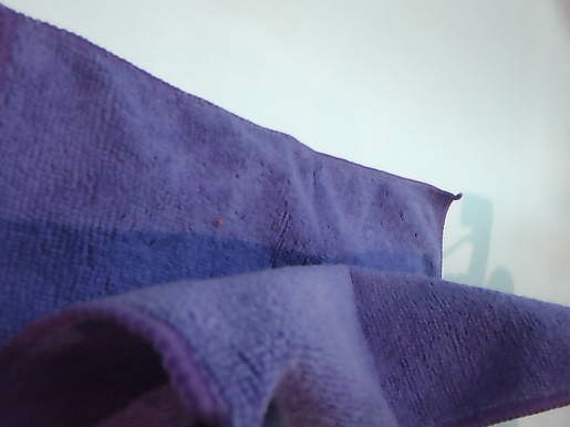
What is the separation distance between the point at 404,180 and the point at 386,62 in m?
0.071

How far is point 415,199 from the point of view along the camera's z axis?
305mm

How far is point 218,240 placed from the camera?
0.647 feet

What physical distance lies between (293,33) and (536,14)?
0.377 metres

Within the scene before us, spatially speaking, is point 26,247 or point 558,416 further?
point 558,416

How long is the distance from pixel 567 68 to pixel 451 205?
0.347 meters

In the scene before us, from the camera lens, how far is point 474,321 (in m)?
0.205

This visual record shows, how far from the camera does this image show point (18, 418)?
13.5 cm

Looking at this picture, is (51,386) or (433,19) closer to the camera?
(51,386)

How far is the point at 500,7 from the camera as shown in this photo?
0.427 metres

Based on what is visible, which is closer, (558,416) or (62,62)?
(62,62)

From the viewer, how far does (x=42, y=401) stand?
0.138 meters

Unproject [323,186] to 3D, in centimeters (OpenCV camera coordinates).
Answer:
(1.9, -1.3, 24.3)

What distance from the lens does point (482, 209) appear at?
40.7cm

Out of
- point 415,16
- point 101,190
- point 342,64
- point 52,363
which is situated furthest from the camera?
point 415,16

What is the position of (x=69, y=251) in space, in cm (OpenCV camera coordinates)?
(-6.6, 1.2, 15.4)

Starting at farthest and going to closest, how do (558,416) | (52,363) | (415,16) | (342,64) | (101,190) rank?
(558,416) → (415,16) → (342,64) → (101,190) → (52,363)

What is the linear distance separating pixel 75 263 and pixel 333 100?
156mm

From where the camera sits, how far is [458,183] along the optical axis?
375 mm

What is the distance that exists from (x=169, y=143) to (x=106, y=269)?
4.9 cm

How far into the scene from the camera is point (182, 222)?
0.185m

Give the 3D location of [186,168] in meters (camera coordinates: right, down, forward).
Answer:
(-0.036, -0.017, 0.186)

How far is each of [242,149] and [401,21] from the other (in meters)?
0.164
